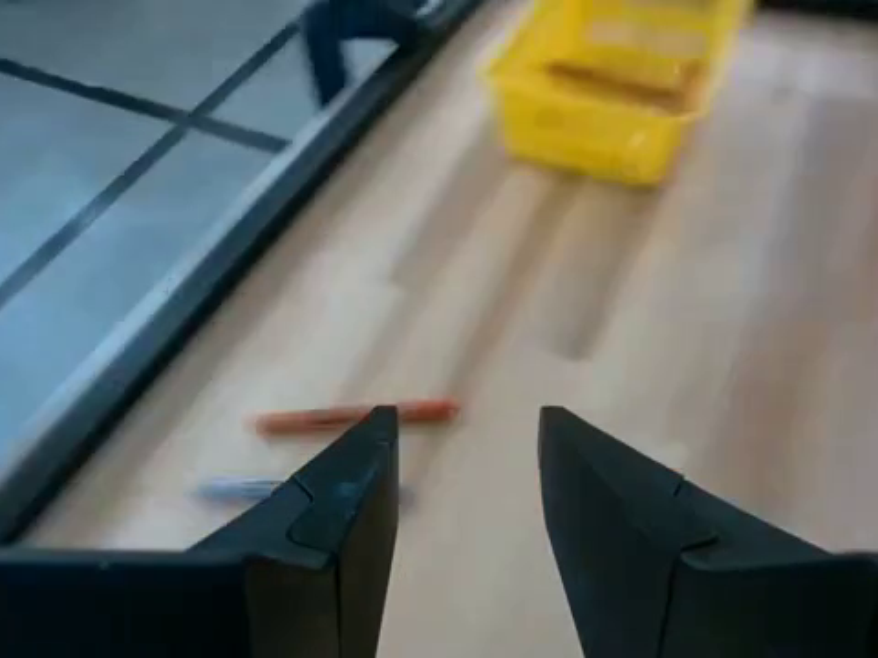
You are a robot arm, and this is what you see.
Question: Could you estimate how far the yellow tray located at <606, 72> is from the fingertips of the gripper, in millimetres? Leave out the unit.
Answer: 336

